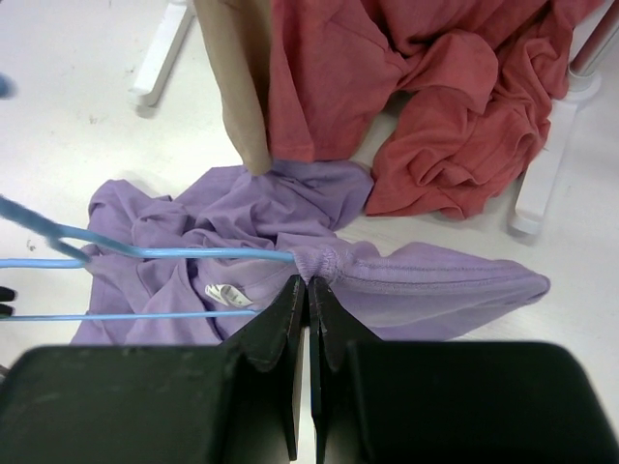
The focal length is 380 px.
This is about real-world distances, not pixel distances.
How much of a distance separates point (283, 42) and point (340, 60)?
0.163ft

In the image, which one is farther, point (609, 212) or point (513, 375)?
point (609, 212)

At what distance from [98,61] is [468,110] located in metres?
0.52

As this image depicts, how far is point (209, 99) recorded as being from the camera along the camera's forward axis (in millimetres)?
510

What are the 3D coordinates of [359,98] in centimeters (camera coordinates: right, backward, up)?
(5.0, -35.6, 12.4)

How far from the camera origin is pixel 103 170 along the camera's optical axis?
19.85 inches

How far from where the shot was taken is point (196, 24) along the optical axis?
0.55 m

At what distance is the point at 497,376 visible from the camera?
0.103ft

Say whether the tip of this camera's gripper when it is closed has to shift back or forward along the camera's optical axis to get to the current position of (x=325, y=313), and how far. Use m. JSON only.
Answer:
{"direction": "back", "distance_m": 0.049}

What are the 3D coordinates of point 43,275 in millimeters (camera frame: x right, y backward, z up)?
(-333, -477, -58)

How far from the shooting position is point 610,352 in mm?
369

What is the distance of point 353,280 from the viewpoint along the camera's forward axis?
181 millimetres

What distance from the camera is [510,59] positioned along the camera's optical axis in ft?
1.33

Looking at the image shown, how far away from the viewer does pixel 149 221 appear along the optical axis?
0.41m

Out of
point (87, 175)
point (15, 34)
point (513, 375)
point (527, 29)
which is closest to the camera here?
point (513, 375)

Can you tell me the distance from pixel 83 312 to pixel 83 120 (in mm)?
268

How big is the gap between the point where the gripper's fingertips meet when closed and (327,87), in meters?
0.21

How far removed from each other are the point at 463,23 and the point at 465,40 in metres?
0.02

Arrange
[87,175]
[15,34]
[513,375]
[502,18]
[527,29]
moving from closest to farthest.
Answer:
[513,375] < [502,18] < [527,29] < [87,175] < [15,34]

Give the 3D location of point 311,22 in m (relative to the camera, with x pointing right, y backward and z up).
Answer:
(0.004, -0.243, 0.133)

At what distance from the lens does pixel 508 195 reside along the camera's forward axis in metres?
0.42

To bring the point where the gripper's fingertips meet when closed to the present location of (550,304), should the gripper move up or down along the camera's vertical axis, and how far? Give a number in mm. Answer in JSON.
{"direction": "down", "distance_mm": 56}

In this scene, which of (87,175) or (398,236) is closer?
(398,236)

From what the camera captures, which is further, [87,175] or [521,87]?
[87,175]

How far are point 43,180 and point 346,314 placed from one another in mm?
562

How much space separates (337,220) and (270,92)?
6.55 inches

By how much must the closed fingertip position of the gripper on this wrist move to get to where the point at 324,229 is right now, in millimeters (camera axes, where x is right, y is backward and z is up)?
(19, -253, 22)
